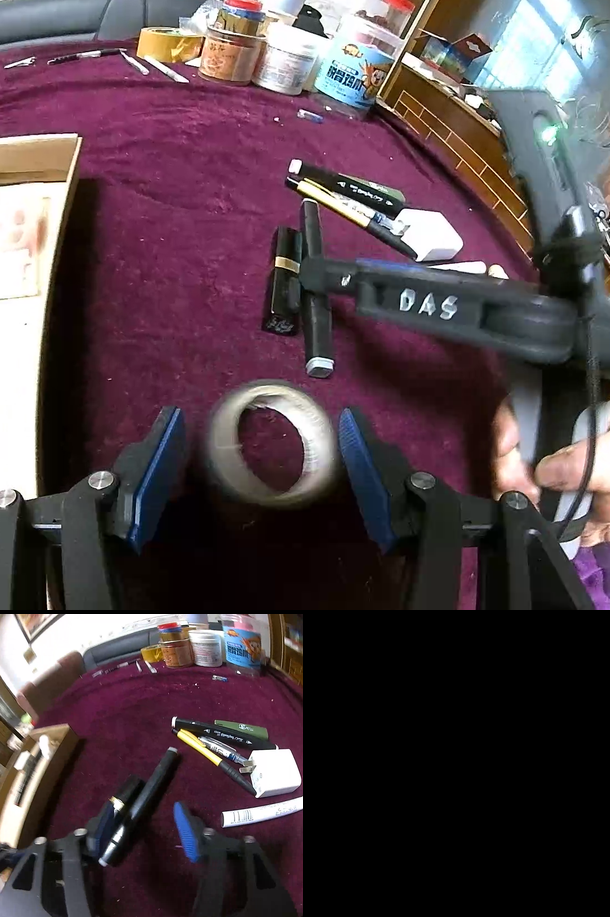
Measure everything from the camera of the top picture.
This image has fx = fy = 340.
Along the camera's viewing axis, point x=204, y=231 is 20.8 cm out.
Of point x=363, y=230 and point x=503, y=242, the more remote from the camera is point x=503, y=242.
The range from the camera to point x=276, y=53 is 38.7 cm.
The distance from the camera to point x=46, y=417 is 10.7 cm.
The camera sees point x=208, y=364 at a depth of 15.6 cm.
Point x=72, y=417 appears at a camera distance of 11.3 cm.
